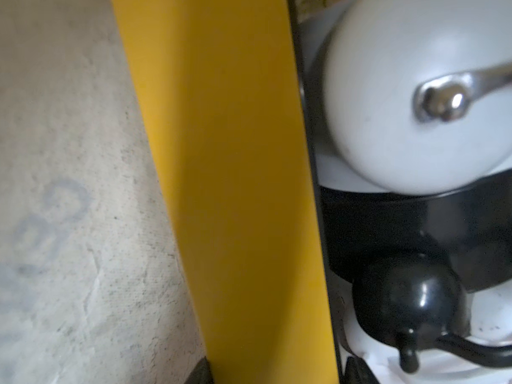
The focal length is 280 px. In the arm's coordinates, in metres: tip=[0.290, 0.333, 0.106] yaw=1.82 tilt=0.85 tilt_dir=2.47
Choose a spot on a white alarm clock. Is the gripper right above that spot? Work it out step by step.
White alarm clock: pixel (437, 84)
Going straight down, the gripper lands at: (285, 367)
Error right in the picture ≈ -0.002 m
Error up in the picture ≈ 0.074 m
Picture right, in the arm's axes = (cos(yaw), sin(yaw)) = (cos(1.82), sin(1.82)) = (-0.247, 0.969)
Picture up, in the arm's axes = (-sin(yaw), cos(yaw)) = (-0.969, -0.247)
Move = error right × picture right + error up × picture up = -0.002 × (-0.247, 0.969) + 0.074 × (-0.969, -0.247) = (-0.071, -0.020) m
Goal = tip + move = (0.290, 0.333) + (-0.071, -0.020) = (0.219, 0.313) m
Length of the move = √((-0.071)² + (-0.020)²) = 0.074 m
Lined up (within 0.02 m)? 0.074 ≥ 0.02, so no
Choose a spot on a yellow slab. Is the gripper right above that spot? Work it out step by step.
Yellow slab: pixel (231, 180)
Going straight down, the gripper lands at: (285, 367)
Error right in the picture ≈ -0.028 m
Error up in the picture ≈ 0.056 m
Picture right, in the arm's axes = (cos(yaw), sin(yaw)) = (cos(1.82), sin(1.82)) = (-0.247, 0.969)
Picture up, in the arm's axes = (-sin(yaw), cos(yaw)) = (-0.969, -0.247)
Move = error right × picture right + error up × picture up = -0.028 × (-0.247, 0.969) + 0.056 × (-0.969, -0.247) = (-0.047, -0.041) m
Goal = tip + move = (0.290, 0.333) + (-0.047, -0.041) = (0.243, 0.292) m
Length of the move = √((-0.047)² + (-0.041)²) = 0.062 m
Lined up (within 0.02 m)? 0.062 ≥ 0.02, so no
